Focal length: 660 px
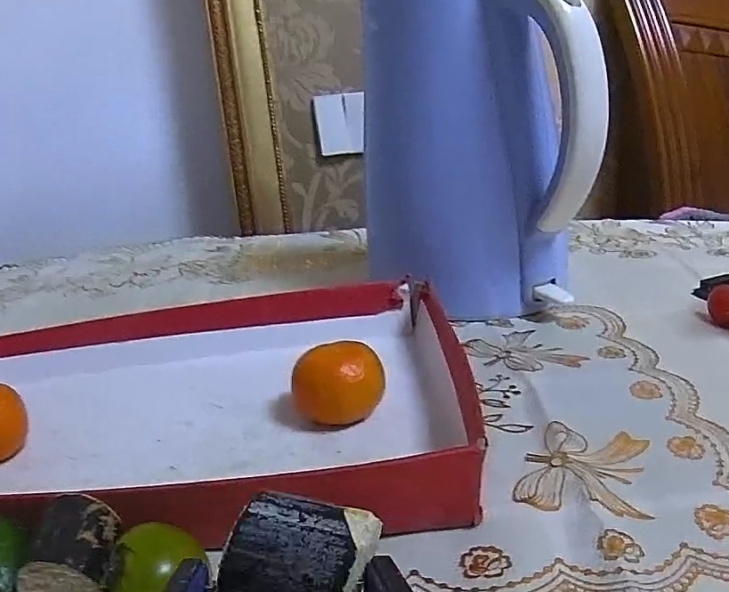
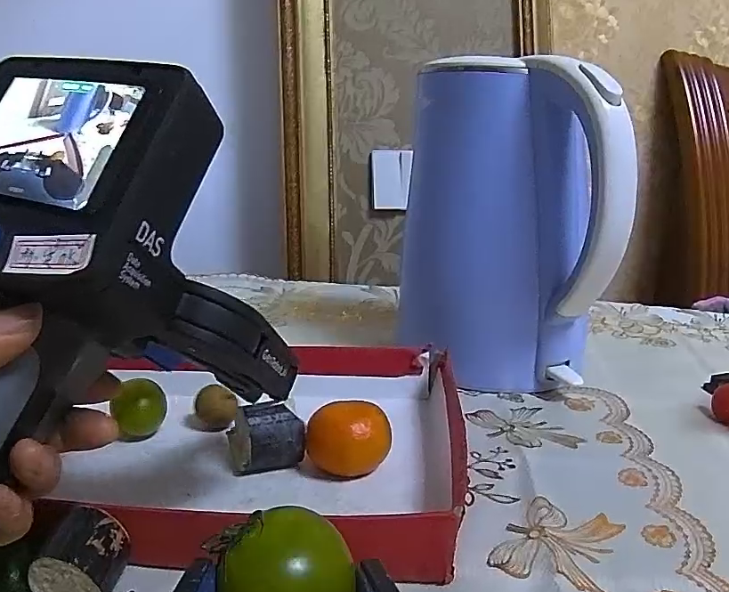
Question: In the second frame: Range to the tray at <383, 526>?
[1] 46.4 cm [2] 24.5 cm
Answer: [2] 24.5 cm

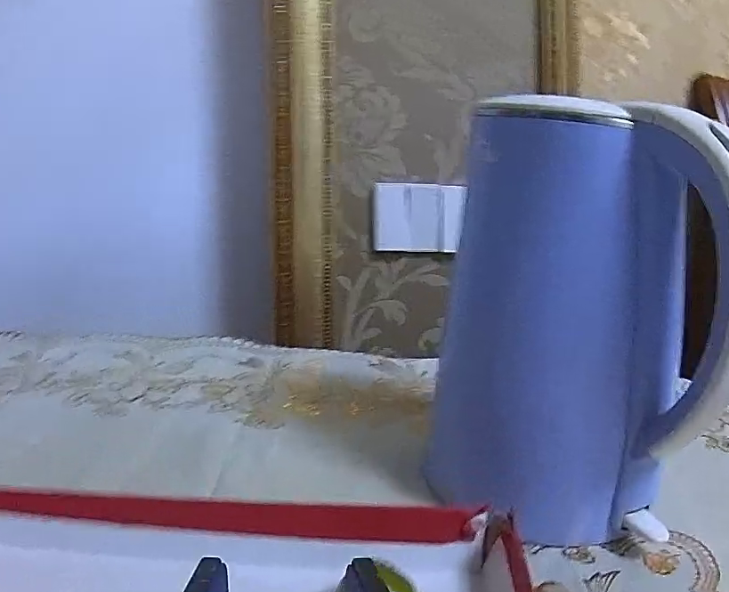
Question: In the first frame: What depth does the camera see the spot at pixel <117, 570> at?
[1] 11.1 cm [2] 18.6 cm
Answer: [2] 18.6 cm

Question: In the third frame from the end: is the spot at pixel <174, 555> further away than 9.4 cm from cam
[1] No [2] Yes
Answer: [2] Yes

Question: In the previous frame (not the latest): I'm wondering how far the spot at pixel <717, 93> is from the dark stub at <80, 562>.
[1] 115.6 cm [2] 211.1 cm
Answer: [1] 115.6 cm

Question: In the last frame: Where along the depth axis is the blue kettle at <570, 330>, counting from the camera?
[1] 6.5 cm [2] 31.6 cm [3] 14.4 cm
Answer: [2] 31.6 cm

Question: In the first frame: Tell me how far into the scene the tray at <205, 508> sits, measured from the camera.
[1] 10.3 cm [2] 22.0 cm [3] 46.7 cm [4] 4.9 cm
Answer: [2] 22.0 cm

